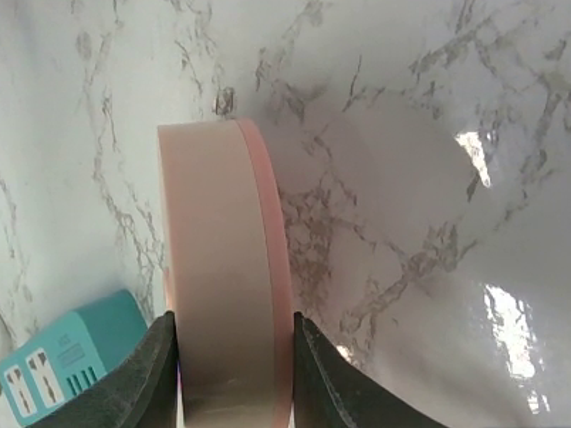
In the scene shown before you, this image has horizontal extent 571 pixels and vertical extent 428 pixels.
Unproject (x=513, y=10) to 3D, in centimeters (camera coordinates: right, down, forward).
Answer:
(5.5, -4.9, 14.3)

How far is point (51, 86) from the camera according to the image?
0.951ft

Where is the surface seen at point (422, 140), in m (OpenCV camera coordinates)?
(0.039, -0.021, 0.165)

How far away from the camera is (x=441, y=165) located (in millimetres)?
163

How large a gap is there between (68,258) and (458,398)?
0.237 meters

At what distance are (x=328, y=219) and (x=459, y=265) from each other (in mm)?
47

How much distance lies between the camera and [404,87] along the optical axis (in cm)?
16.5

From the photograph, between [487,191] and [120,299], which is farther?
[120,299]

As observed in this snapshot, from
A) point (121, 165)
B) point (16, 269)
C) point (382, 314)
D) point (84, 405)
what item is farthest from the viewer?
point (16, 269)

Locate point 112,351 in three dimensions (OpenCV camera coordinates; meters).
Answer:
(-0.085, 0.068, 0.265)

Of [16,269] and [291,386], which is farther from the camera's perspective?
[16,269]

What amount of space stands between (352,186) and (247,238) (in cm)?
6.0

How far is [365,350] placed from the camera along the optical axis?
194 mm

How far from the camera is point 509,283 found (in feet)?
0.515

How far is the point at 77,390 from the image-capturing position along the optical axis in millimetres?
286

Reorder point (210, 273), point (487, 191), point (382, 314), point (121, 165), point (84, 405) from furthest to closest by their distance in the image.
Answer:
1. point (121, 165)
2. point (382, 314)
3. point (487, 191)
4. point (210, 273)
5. point (84, 405)

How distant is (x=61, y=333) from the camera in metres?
0.280

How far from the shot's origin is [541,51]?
141 mm

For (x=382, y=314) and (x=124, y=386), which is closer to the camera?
(x=124, y=386)

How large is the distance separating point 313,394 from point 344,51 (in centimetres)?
11.0

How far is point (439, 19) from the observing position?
0.507ft

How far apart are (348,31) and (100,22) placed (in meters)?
0.132
